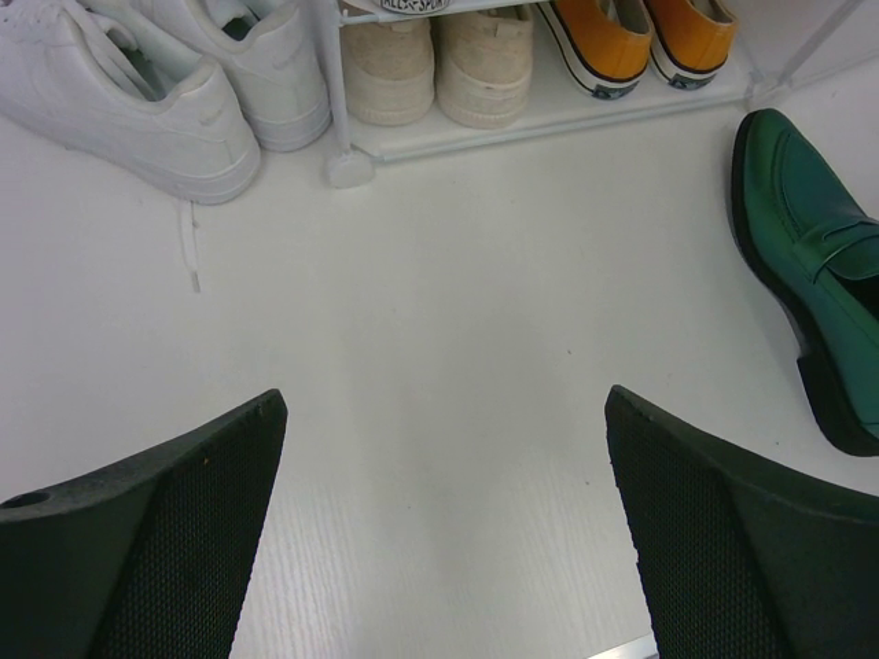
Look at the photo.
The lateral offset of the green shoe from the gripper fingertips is 11.0 in to the right.
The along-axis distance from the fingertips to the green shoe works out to 9.2 in.
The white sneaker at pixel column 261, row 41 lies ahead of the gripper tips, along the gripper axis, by 11.6 in.
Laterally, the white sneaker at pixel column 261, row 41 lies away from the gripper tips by 4.8 in to the left.
